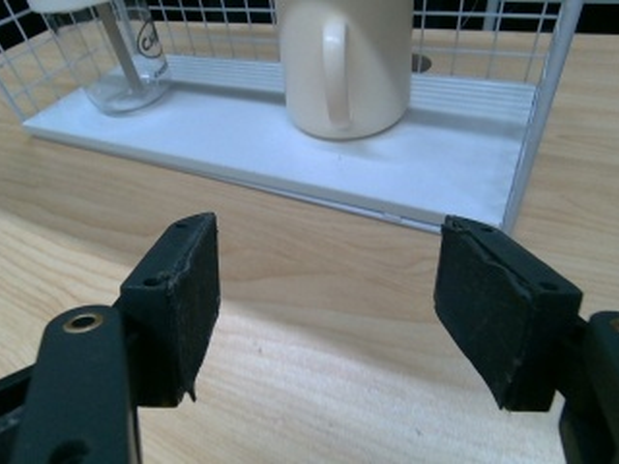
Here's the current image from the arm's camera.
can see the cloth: no
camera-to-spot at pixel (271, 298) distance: 21.3 centimetres
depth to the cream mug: 23.2 centimetres
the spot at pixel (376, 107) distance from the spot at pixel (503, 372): 20.4 centimetres
